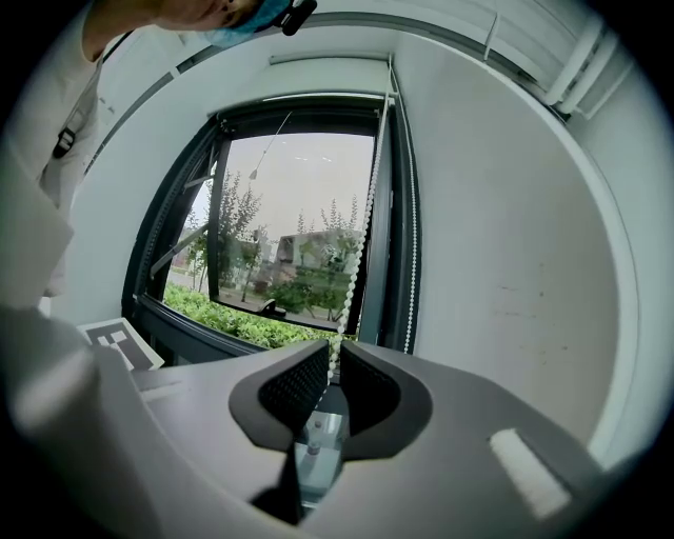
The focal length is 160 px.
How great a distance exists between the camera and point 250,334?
2.239 feet

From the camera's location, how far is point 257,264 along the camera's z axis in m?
0.590

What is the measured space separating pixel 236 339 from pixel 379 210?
39.6 centimetres

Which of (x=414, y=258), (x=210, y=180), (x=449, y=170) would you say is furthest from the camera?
(x=210, y=180)

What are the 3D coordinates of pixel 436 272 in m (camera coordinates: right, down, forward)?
(0.132, 0.008, 0.193)

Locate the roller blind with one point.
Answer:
(329,64)

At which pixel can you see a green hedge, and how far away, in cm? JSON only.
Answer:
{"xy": [248, 321], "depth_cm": 72.5}

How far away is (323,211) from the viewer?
0.534 meters

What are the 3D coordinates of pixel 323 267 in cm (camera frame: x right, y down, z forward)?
(-5.1, 0.6, 56.7)

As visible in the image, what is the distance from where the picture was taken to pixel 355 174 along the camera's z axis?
0.502 meters

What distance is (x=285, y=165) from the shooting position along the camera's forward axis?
1.703ft

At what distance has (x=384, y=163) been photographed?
333mm

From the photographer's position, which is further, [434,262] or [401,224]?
[401,224]

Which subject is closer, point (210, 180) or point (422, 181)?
point (422, 181)

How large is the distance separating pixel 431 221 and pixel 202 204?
823mm

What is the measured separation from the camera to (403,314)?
22.1cm

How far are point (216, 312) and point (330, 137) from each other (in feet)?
3.362

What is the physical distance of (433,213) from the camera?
0.217m

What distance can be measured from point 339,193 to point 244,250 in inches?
16.92
